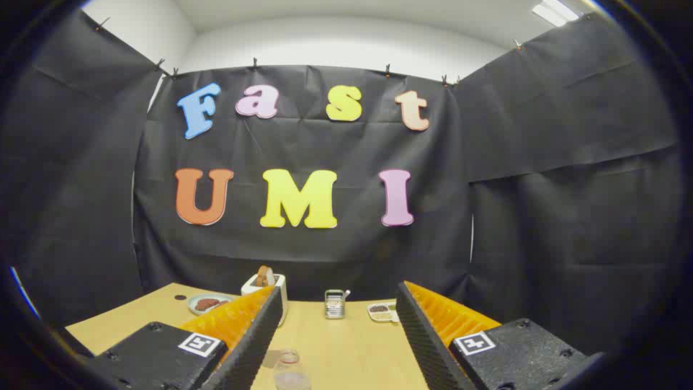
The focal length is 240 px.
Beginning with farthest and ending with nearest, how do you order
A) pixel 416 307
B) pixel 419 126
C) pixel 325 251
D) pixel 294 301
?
pixel 419 126 → pixel 325 251 → pixel 294 301 → pixel 416 307

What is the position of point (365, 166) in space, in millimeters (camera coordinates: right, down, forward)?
(92, -154, 1121)

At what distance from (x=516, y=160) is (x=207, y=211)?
58.14 inches

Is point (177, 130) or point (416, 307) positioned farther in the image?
point (177, 130)

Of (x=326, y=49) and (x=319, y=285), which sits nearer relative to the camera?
(x=319, y=285)

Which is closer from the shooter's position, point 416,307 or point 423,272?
point 416,307

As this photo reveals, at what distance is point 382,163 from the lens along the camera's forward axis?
1132 millimetres

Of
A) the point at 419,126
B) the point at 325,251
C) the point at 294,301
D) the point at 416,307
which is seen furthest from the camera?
the point at 419,126

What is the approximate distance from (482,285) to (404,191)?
67.4 cm

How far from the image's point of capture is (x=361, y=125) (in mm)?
1179

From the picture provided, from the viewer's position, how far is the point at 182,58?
1267mm

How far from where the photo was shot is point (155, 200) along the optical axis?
975 mm

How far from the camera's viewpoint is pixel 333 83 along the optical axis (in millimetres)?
1221

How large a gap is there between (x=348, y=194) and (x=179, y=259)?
0.94m

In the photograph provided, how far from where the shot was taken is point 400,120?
3.915 ft

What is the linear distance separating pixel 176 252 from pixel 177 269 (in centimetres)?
10.7

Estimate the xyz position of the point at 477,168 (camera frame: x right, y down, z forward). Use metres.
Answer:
(0.675, -0.158, 1.083)

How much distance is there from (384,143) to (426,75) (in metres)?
0.75

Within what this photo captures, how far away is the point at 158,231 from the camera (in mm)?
946

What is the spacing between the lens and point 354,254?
102.3 cm

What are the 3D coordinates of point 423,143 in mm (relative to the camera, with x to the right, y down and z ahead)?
(401, -303, 1153)

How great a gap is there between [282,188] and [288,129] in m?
0.35

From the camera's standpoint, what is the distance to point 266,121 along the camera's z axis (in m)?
1.13
